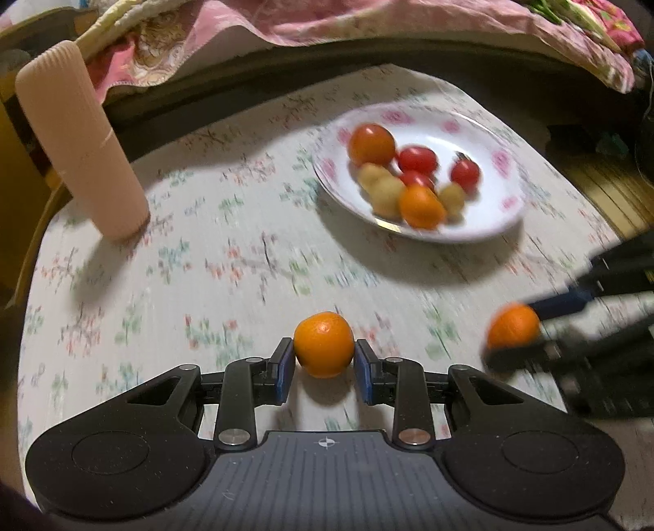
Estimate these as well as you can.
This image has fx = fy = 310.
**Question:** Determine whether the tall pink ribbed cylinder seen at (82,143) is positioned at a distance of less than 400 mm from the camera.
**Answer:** yes

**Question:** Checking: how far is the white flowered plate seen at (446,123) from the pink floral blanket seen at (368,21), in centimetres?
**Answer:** I get 15.1 cm.

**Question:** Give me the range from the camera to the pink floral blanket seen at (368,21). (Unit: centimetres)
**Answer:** Approximately 25.2 cm.

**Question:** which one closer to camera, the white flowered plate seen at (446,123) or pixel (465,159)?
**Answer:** Pretty sure it's pixel (465,159).

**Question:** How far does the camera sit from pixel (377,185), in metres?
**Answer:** Roughly 0.209 m from the viewpoint.

